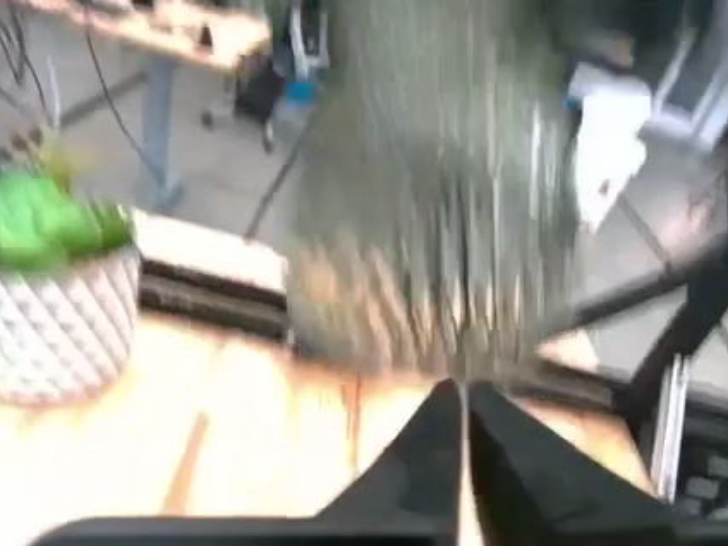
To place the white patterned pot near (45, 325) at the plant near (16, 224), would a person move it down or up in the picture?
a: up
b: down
a

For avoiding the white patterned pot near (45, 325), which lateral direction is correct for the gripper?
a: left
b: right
b

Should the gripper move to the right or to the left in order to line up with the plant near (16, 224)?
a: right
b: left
b

